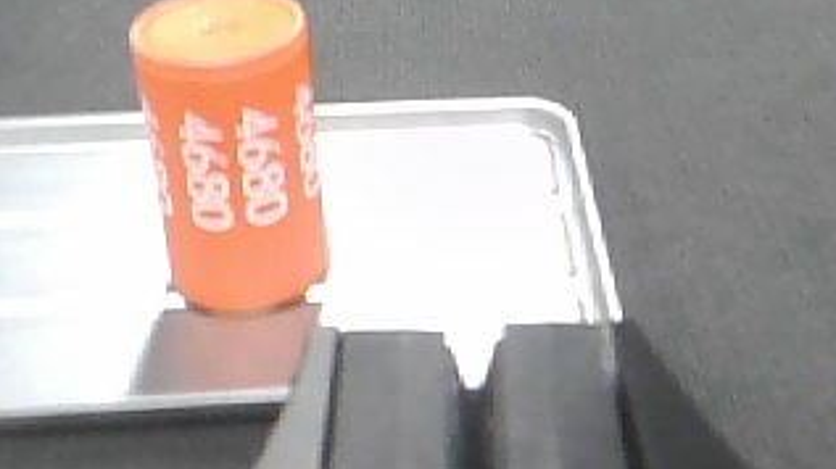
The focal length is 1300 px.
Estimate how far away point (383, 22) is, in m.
0.528
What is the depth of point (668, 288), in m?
0.377
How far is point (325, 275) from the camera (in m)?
0.380
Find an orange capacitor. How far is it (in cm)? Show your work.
Location: (222, 54)
Edges: (157, 159), (314, 137)
Apparent span = sqrt((314 - 157)^2 + (159 - 137)^2) = 159 px
True span: about 4.2 cm
Distance from the camera = focal length * true span / apparent span = 1300 * 4.2 / 159 = 34.3 cm
